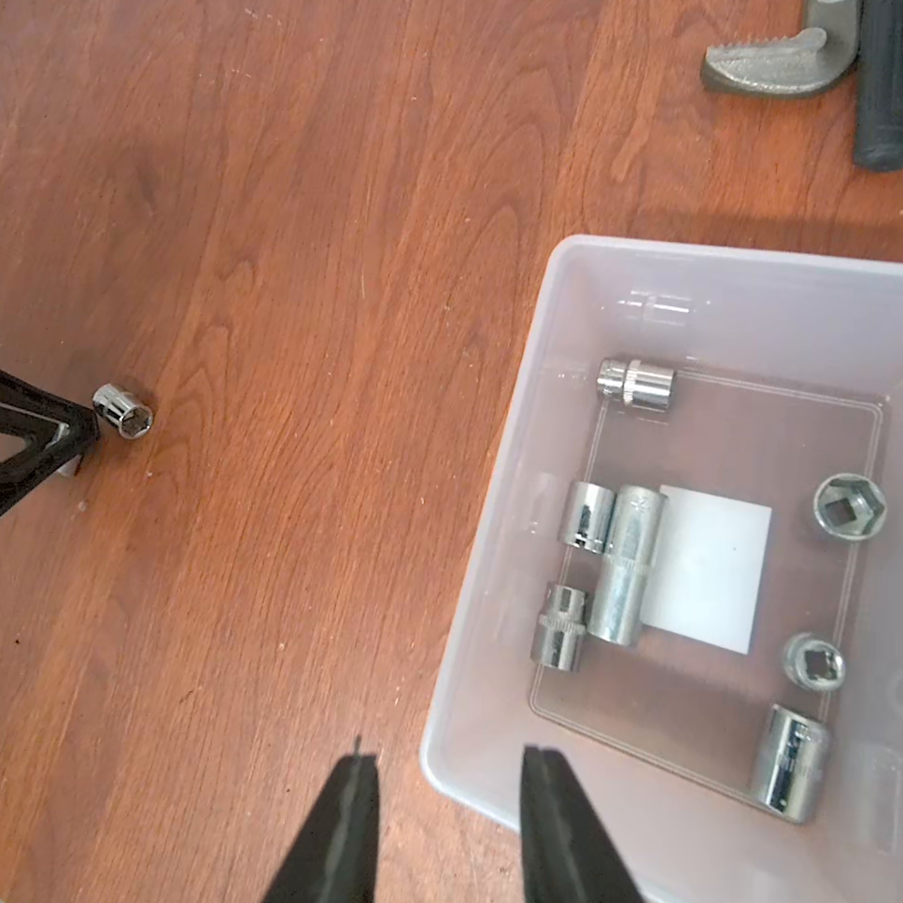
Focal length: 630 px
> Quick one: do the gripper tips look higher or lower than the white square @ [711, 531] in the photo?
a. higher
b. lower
b.
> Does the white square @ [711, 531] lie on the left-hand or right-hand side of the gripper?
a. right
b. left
a.
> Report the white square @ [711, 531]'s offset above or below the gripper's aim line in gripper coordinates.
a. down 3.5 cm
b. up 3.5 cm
a.
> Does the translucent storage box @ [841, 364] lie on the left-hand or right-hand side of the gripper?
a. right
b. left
a.
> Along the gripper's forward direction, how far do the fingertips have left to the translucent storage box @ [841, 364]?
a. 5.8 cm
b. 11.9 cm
b.
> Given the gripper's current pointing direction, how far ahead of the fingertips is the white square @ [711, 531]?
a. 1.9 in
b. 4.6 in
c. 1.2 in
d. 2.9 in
b.
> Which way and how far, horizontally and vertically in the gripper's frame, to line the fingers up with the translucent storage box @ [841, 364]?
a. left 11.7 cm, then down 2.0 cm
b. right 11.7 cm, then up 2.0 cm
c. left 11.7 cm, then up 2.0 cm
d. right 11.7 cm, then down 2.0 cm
b.
